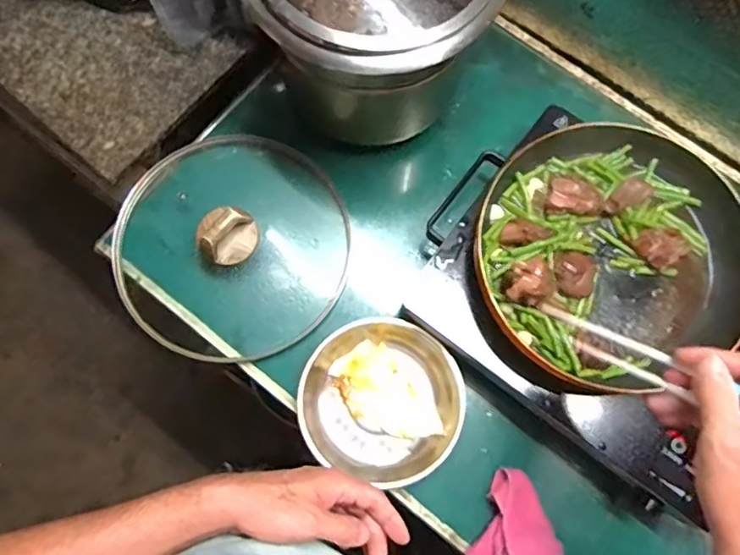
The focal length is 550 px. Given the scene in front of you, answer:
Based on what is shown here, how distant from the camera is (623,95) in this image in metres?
0.754

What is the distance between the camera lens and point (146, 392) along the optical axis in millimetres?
1438

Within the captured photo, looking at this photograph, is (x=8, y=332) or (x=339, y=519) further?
(x=8, y=332)

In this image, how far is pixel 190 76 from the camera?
30.35 inches

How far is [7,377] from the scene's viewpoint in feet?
5.137

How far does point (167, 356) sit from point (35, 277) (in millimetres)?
525

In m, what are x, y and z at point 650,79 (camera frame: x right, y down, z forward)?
(0.357, -0.251, 0.700)

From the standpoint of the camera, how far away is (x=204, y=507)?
0.432m

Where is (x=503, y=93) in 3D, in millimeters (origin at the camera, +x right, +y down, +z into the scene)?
(188, -260, 778)

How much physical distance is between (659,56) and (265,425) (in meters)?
1.178

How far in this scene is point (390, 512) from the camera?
0.481 meters

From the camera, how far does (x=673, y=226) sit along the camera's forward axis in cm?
61.0

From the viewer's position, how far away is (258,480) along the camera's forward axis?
44.7 cm

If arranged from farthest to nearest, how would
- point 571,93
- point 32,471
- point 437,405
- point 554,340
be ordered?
1. point 32,471
2. point 571,93
3. point 437,405
4. point 554,340

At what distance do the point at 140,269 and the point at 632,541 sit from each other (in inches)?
25.81

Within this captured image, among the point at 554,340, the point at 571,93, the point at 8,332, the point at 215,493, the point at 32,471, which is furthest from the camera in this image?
the point at 8,332

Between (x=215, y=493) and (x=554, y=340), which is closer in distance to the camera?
(x=215, y=493)

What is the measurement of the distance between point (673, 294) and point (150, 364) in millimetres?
1250

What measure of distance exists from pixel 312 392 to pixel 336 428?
4.8cm

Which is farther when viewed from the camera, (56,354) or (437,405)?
(56,354)

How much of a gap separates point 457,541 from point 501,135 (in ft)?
1.768

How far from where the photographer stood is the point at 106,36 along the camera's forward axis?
0.787 meters

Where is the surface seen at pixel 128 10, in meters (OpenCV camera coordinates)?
(-0.346, -0.382, 0.788)
